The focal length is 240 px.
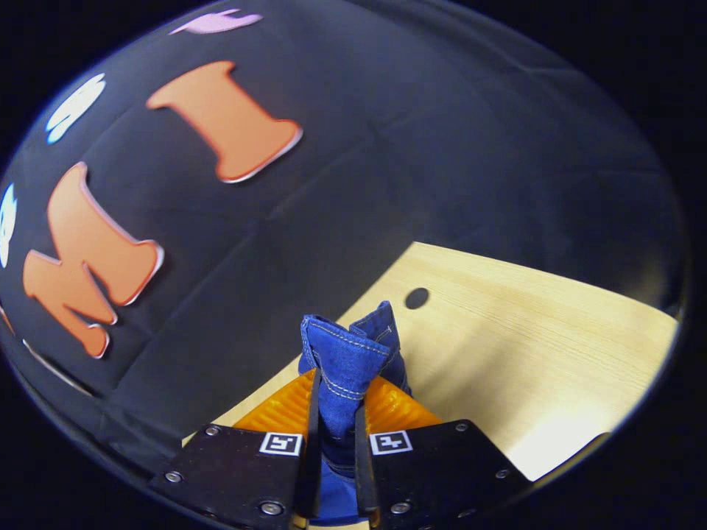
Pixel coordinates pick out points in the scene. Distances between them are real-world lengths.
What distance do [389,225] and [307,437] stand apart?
0.526 metres

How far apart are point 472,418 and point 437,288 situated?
0.256 meters

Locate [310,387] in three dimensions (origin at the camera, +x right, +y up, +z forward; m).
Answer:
(-0.021, -0.072, 0.105)

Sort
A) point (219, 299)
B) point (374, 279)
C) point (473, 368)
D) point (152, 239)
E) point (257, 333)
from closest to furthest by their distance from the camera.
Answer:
point (473, 368) → point (152, 239) → point (219, 299) → point (257, 333) → point (374, 279)

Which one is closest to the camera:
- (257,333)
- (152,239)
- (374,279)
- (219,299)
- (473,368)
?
(473,368)

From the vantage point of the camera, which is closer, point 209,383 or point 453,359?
point 453,359

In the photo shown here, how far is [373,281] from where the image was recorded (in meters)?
0.584

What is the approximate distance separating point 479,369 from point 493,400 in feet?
0.175

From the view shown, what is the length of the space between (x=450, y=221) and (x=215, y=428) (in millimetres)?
649

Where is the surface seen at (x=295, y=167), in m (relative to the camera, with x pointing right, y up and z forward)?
(-0.103, 0.206, 0.394)

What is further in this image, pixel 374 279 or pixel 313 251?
pixel 374 279

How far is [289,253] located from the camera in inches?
17.70

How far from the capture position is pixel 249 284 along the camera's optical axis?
429 mm

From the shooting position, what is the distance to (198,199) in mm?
325

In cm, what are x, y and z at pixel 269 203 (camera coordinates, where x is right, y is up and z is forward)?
(-14.9, 12.8, 39.5)

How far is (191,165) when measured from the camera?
0.296 meters

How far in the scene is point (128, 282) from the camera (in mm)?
289

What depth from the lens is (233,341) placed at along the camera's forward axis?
452 mm

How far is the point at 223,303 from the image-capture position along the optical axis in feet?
1.353

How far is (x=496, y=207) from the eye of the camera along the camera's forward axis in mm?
450

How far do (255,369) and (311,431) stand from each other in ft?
1.786

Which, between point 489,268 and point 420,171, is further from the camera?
point 420,171

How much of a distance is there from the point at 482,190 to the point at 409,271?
0.269 metres
